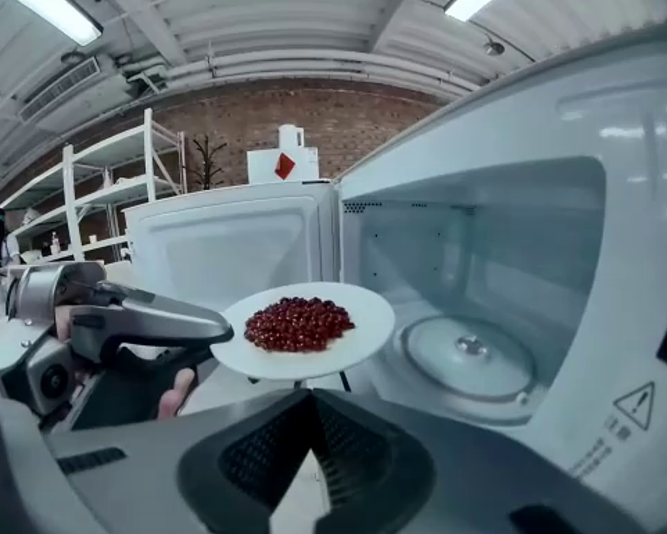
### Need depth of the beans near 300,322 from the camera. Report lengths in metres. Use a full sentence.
The distance between the lens and the beans near 300,322 is 0.145 metres.

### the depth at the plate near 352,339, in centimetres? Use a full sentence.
The plate near 352,339 has a depth from the camera of 13.3 centimetres.

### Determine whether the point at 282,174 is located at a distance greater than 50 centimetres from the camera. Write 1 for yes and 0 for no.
1

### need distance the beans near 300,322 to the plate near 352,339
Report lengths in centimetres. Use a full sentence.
The estimated distance from the plate near 352,339 to the beans near 300,322 is 4.0 centimetres.

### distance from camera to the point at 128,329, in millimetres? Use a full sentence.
The point at 128,329 is at a depth of 82 millimetres.

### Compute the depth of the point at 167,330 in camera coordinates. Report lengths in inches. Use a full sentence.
The point at 167,330 sits 3.9 inches from the camera.

